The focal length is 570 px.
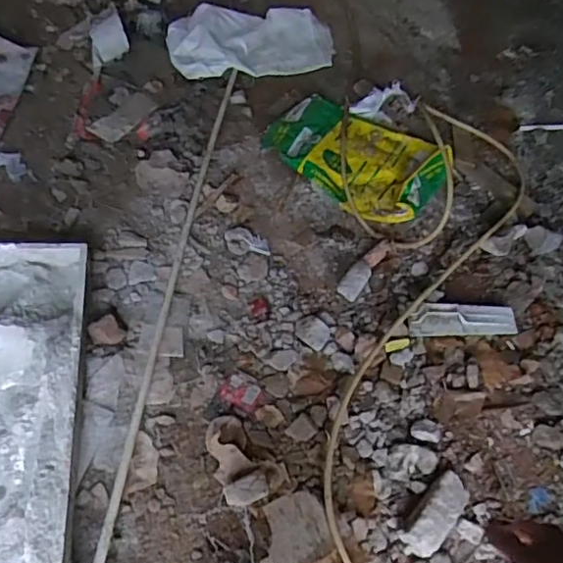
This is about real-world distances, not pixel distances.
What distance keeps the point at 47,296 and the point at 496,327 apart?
1.194 meters

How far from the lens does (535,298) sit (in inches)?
64.79

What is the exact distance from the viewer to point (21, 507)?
1170 mm

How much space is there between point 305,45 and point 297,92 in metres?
0.276

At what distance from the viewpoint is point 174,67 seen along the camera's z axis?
218.5cm

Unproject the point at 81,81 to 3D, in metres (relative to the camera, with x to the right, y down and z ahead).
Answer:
(-0.738, -0.738, 2.117)

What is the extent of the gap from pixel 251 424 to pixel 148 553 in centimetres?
35.9

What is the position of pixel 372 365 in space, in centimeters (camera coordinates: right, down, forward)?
(23.7, 21.9, 149.6)

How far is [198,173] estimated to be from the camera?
1851 millimetres

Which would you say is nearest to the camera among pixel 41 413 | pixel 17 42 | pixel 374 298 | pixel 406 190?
pixel 41 413

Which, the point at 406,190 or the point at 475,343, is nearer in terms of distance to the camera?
the point at 475,343

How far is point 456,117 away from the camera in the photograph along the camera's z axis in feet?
6.949

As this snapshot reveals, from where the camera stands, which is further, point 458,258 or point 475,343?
point 458,258

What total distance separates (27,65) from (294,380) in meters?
1.566

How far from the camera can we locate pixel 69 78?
211.0 cm

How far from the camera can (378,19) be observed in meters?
2.389

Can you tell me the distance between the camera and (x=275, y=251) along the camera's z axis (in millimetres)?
1731

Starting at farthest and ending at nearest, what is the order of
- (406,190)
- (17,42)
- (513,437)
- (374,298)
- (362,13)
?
(362,13), (17,42), (406,190), (374,298), (513,437)

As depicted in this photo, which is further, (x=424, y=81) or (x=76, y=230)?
(x=424, y=81)

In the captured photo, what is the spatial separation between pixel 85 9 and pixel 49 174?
90.6cm

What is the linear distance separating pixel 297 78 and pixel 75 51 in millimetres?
857

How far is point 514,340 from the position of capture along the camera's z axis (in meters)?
1.564

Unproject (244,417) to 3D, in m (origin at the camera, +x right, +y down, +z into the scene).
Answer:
(-0.090, 0.333, 1.403)
